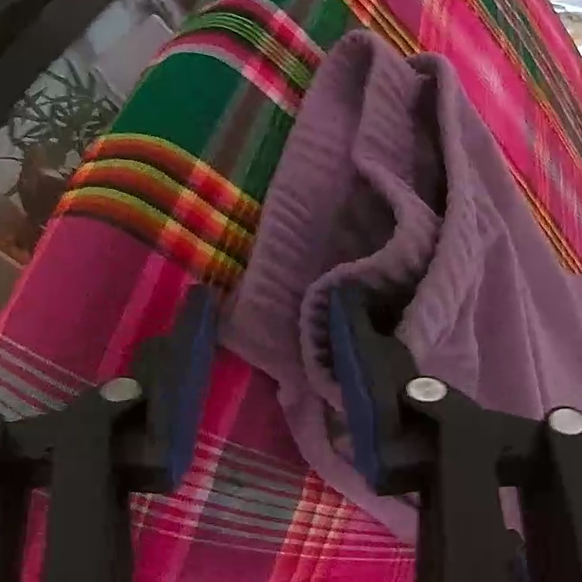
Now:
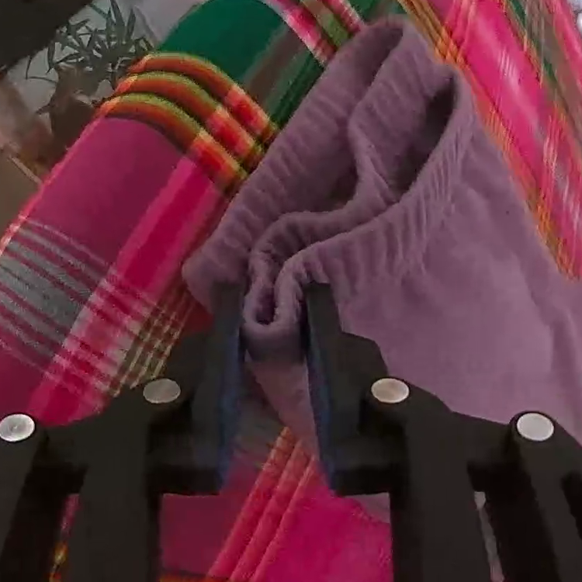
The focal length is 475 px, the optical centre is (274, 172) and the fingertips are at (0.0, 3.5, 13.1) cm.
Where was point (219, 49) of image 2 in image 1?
[176, 119]
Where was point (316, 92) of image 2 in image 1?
[300, 134]
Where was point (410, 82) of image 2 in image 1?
[394, 99]
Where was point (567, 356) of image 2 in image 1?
out of view
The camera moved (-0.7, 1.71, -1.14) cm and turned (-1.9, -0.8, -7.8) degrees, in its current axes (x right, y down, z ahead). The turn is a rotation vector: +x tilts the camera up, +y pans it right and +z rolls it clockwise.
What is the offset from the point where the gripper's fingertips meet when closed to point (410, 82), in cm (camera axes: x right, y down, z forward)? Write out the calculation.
Match in image 1: (394, 99)
Lens distortion: too large to triangulate
Estimated depth ≈ 17.1 cm
Right of the camera ≈ 5.1 cm
Down from the camera ≈ -3.4 cm
Offset = (right, down, depth) − fingertips = (5.1, -3.4, 17.1) − (0.0, 3.5, 13.1) = (5.1, -6.9, 4.0) cm
Between the fingers? no
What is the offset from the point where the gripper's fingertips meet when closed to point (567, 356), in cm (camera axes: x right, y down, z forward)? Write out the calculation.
Match in image 1: out of view, so can't triangulate
Estimated depth ≈ 27.2 cm
Right of the camera ≈ 20.8 cm
Down from the camera ≈ 13.0 cm
Offset = (right, down, depth) − fingertips = (20.8, 13.0, 27.2) − (0.0, 3.5, 13.1) = (20.8, 9.5, 14.1) cm
Between the fingers? no
